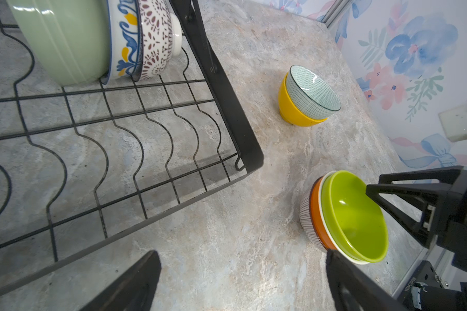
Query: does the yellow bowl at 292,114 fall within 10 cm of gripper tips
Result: No
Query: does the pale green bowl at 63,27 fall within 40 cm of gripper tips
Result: Yes
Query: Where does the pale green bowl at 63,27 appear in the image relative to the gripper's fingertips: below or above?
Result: Above
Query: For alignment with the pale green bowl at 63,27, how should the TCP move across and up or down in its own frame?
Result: Left: 14.4 cm, then up: 11.3 cm
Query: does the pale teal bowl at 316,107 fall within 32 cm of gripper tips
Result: Yes
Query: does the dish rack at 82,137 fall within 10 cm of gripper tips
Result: No
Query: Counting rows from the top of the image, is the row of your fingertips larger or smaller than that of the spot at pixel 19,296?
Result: Smaller
